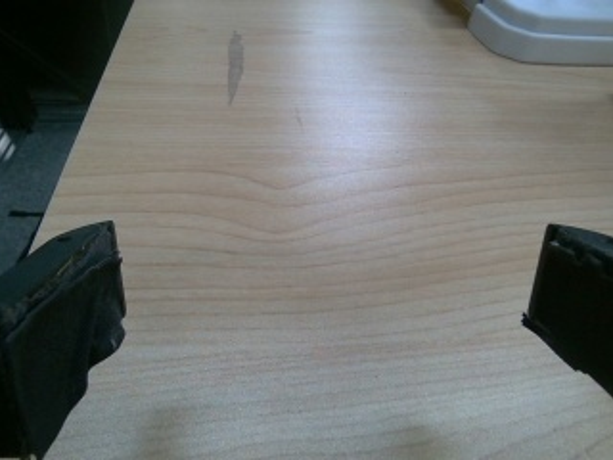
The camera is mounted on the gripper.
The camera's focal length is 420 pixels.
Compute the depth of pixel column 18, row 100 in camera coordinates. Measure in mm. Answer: approximately 1110mm
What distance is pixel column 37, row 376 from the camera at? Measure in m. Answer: approximately 0.059m
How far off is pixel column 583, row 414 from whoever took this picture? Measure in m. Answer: approximately 0.123m
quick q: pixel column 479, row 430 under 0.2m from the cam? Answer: yes
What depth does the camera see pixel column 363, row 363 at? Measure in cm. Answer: approximately 12.6cm
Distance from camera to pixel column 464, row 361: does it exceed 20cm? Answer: no
